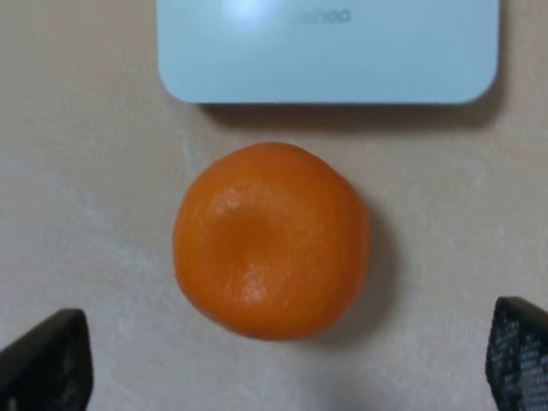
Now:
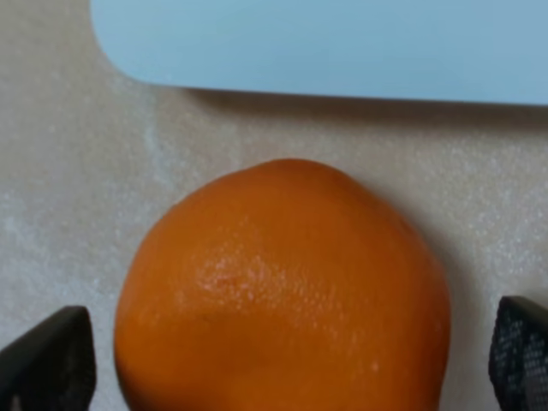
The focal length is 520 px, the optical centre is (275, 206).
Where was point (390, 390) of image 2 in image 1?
[330, 241]
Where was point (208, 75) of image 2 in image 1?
[226, 94]
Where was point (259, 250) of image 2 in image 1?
[258, 173]
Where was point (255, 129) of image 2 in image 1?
[251, 139]
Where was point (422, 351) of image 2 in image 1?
[348, 225]
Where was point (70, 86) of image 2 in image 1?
[136, 117]
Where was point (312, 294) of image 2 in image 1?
[287, 192]
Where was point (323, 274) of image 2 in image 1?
[292, 182]
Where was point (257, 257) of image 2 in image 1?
[257, 176]
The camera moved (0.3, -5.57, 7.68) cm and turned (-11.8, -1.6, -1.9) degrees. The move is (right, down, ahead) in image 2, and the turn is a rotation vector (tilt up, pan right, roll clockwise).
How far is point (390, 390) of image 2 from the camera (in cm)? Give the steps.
Same point in image 1: (330, 241)
Lens distortion: small
Without the rotation = (330, 241) rotated by (11.8, 1.6, 1.9) degrees = (346, 135)
Parallax in y = 135 − 390 = -255 px
Pixels from centre = 135 − 206 = -71 px
Depth = (focal length × move down − pixels from centre × move ahead) / parallax = (520 × (-5.57) − (-71) × 7.68) / (-255) = (-2896.4 − (-545.28)) / (-255) = -2351.12 / (-255) = 9.2 cm
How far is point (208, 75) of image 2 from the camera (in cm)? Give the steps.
Same point in image 1: (226, 94)
Lens distortion: small
Without the rotation = (226, 94) rotated by (11.8, 1.6, 1.9) degrees = (244, -26)
Parallax in y = -26 − 75 = -101 px
Pixels from centre = -26 − 206 = -232 px
Depth = (focal length × move down − pixels from centre × move ahead) / parallax = (520 × (-5.57) − (-232) × 7.68) / (-101) = (-2896.4 − (-1781.76)) / (-101) = -1114.64 / (-101) = 11.0 cm
